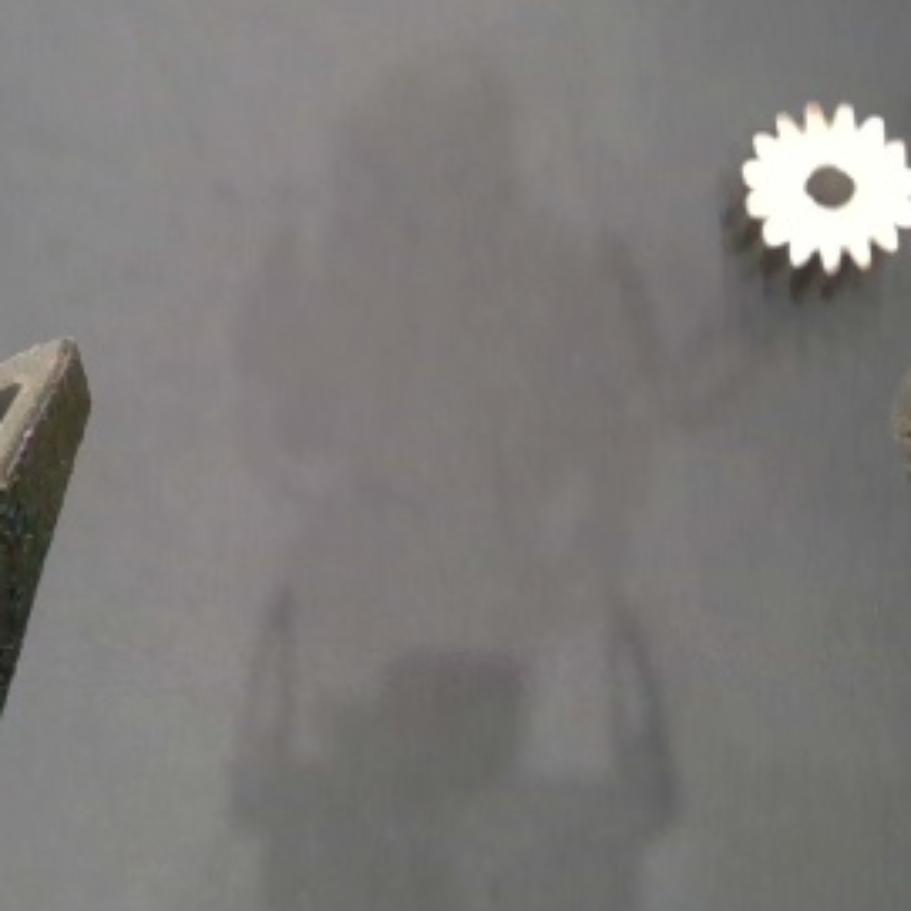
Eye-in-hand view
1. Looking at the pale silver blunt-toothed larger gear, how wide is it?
49 millimetres wide.
